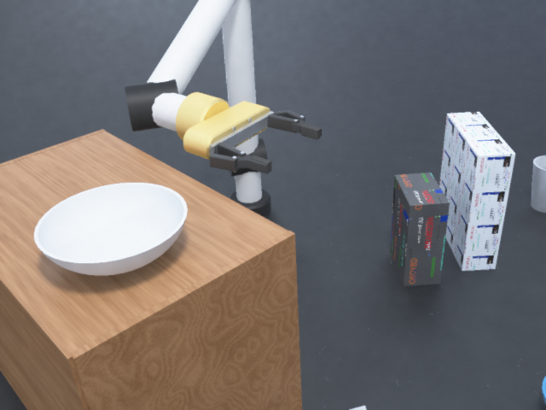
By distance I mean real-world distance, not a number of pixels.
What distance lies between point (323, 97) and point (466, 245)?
876 millimetres

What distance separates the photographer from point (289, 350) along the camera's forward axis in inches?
25.50

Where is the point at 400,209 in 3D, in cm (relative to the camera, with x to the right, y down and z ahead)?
(20.6, 0.8, 93.8)

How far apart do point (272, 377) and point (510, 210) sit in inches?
27.69

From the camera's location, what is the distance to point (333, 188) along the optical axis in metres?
1.25

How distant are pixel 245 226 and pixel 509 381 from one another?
44.3cm

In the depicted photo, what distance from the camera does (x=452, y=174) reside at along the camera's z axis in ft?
3.30

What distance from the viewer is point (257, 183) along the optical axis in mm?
1135

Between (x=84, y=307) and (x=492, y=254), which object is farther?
(x=492, y=254)

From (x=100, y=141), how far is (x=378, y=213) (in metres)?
0.58

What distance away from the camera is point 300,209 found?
3.882 ft

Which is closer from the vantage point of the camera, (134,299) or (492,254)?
(134,299)

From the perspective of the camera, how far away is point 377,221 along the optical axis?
112.9cm

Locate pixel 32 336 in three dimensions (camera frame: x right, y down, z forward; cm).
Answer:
(-21.8, 11.9, 52.7)

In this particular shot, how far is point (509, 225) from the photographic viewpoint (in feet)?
3.58

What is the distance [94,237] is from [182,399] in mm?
183

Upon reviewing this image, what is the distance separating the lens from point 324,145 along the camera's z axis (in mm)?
1439

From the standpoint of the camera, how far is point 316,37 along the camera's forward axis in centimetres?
231.0

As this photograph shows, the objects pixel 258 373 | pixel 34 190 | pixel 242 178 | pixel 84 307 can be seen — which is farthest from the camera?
pixel 242 178

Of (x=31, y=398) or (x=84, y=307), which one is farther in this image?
(x=31, y=398)

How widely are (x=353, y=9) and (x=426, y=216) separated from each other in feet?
6.63

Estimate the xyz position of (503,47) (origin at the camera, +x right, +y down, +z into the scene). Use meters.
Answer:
(0.819, -0.558, 2.060)

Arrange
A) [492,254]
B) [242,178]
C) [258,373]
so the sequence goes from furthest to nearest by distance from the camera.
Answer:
[242,178]
[492,254]
[258,373]
